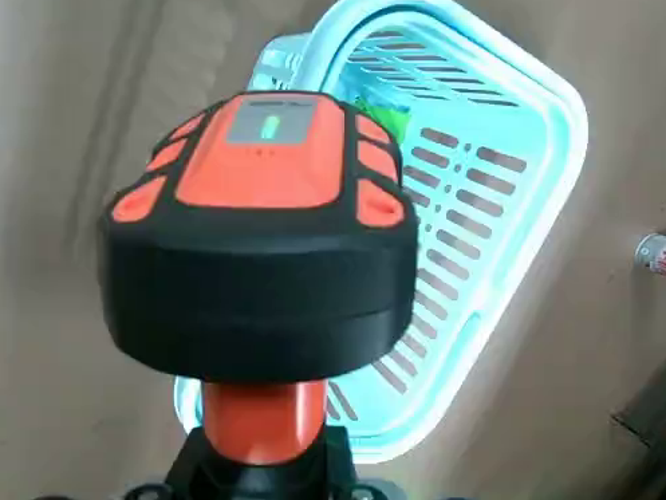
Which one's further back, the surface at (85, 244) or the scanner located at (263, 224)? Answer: the surface at (85, 244)
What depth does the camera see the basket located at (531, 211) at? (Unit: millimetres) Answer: about 398 millimetres
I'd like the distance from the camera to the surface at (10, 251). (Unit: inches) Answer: about 15.8 inches
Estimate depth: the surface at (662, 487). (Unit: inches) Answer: about 48.5 inches
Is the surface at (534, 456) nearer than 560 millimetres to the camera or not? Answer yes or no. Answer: no
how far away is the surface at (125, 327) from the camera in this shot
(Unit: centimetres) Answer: about 9.8 centimetres
